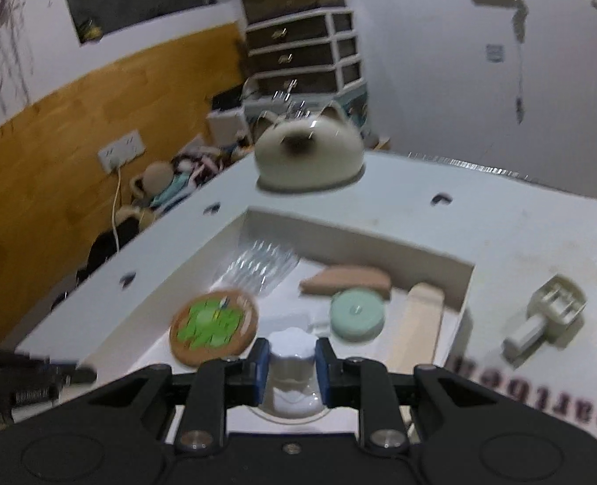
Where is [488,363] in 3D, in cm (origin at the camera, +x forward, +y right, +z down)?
(21.9, 15.5, 9.5)

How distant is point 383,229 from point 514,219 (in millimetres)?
173

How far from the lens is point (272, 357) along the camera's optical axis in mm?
126

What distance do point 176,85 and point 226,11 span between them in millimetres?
426

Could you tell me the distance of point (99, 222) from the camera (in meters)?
0.939

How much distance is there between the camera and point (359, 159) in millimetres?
479

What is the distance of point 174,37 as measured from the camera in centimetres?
97.1

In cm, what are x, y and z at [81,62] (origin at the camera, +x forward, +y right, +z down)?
(74.3, -67.0, -57.8)

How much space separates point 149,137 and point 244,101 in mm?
368

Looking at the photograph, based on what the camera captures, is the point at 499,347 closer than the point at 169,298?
Yes

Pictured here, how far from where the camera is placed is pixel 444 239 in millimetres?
343

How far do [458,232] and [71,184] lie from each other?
3.389 ft

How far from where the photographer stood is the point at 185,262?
1.076 feet

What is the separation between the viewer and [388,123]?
1.099 m

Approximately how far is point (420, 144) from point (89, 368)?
1.133m

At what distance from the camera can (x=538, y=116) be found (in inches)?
28.94

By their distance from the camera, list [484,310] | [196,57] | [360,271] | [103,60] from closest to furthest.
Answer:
[484,310] < [360,271] < [103,60] < [196,57]

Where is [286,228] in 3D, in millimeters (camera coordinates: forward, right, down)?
(359, -13, -16)

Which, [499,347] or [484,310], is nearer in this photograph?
[499,347]

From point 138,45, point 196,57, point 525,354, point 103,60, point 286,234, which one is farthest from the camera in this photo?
point 196,57

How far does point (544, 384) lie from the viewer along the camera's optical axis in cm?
18.7

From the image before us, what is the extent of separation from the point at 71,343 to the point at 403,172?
0.528m

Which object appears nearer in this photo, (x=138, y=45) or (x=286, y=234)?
(x=286, y=234)
